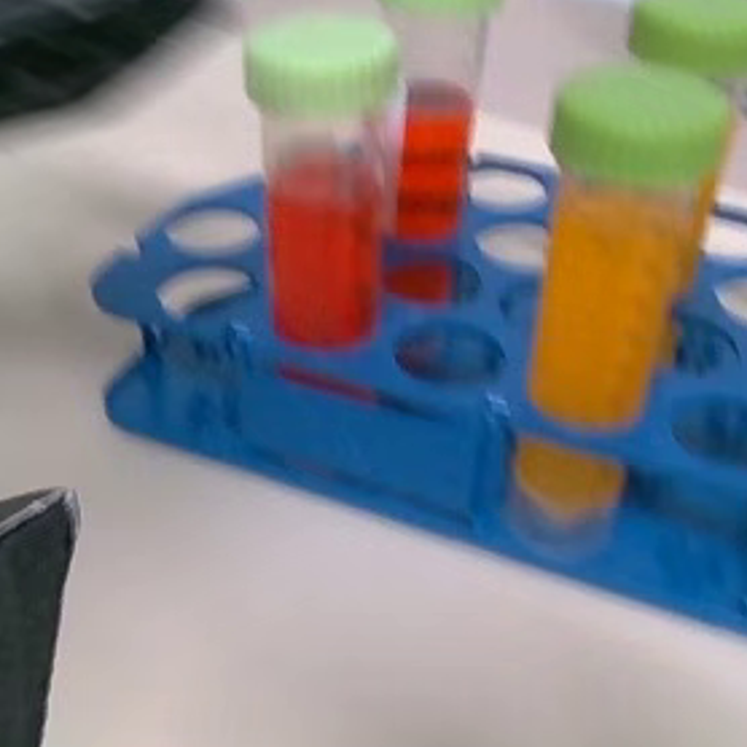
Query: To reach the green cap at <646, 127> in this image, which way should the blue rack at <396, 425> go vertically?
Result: Up.
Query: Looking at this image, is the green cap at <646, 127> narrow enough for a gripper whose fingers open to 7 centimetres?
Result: Yep.
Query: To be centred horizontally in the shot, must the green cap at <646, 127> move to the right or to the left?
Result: Left.
